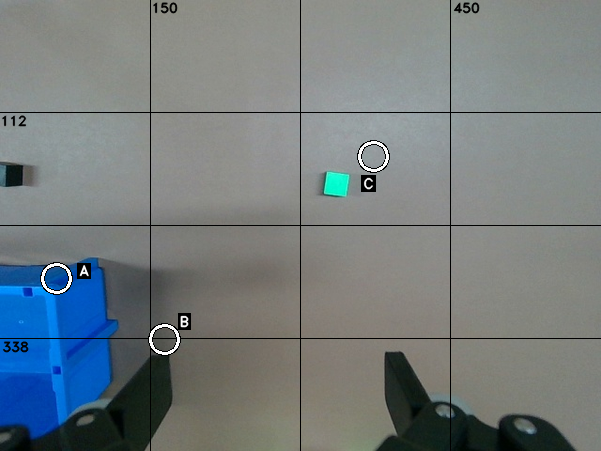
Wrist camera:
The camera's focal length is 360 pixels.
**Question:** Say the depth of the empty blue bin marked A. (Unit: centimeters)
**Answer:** 53.2 centimetres

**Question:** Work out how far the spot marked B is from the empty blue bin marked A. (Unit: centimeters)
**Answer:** 21.3 centimetres

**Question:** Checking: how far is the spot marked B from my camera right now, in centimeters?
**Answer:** 65.9 centimetres

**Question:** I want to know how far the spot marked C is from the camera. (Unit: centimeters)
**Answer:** 58.4 centimetres

